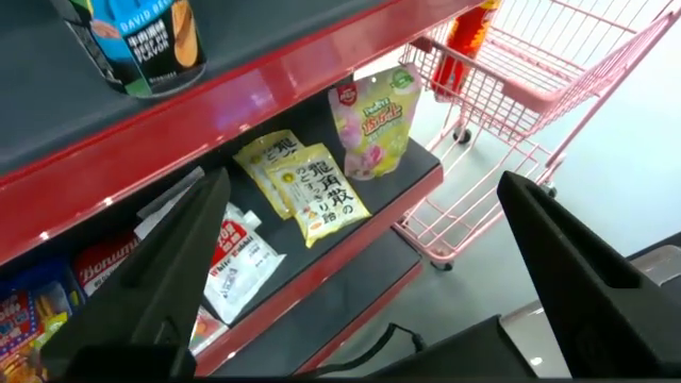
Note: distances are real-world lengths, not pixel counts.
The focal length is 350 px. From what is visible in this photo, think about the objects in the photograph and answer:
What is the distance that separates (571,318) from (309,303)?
3.002 ft

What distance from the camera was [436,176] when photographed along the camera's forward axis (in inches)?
28.92

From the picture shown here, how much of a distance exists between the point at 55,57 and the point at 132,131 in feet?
0.31

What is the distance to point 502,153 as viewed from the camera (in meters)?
1.33

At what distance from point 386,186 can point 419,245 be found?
416 millimetres

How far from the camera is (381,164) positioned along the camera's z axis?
674 millimetres

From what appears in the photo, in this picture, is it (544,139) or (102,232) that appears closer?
(102,232)

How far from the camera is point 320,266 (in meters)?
0.61

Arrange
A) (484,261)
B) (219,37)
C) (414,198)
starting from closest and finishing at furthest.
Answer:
(219,37), (414,198), (484,261)

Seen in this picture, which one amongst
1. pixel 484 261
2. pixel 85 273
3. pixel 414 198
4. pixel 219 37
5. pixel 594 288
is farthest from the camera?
pixel 484 261

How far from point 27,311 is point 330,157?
535 millimetres

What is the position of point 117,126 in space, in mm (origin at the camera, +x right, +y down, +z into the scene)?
(-127, -42, 198)

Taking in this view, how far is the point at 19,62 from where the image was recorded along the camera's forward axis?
0.23m

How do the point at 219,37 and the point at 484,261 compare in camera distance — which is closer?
the point at 219,37

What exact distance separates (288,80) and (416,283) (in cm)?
93.9

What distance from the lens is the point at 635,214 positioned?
1195 mm

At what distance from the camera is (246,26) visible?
0.811 ft

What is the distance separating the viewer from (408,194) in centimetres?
69.8

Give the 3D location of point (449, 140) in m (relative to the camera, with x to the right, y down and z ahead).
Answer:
(0.426, -0.225, 1.355)

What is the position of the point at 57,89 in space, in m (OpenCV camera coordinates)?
(-0.172, -0.067, 0.212)

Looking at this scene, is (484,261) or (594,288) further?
(484,261)

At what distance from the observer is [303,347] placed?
2.957 feet

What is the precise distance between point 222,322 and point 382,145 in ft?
1.32
